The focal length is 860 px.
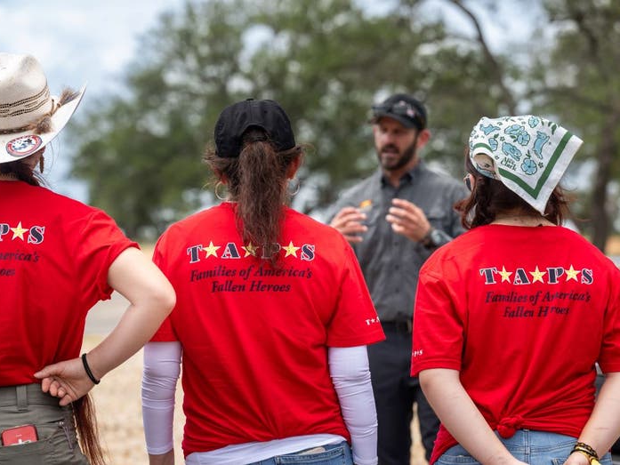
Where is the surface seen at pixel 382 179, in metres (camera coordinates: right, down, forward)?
(0.38, -0.28, 4.60)

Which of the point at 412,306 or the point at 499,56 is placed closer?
the point at 412,306

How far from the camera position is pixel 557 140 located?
2.53 m

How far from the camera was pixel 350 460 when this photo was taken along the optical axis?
2625 mm

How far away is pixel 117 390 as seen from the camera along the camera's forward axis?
8681mm

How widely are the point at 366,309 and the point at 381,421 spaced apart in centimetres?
177

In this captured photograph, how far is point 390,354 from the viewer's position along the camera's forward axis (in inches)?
166

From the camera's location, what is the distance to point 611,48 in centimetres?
2118

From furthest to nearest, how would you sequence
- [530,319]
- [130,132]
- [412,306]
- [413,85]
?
1. [130,132]
2. [413,85]
3. [412,306]
4. [530,319]

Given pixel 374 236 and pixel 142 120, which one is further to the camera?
pixel 142 120

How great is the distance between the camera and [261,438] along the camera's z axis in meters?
2.52

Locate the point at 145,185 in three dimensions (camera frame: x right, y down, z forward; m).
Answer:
(-6.81, -1.95, 35.39)

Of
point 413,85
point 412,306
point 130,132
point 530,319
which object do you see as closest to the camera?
point 530,319

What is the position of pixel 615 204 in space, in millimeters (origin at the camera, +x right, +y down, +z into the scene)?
(18650, -1737, 53392)

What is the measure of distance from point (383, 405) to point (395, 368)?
200 mm

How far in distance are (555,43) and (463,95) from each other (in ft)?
9.67

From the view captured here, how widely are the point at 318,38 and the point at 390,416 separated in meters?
28.7

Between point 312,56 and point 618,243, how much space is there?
1564cm

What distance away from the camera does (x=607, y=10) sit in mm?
19716

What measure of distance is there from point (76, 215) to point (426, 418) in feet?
7.61

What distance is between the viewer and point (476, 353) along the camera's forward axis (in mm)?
2441

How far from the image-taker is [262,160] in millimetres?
2592

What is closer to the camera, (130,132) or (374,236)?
(374,236)
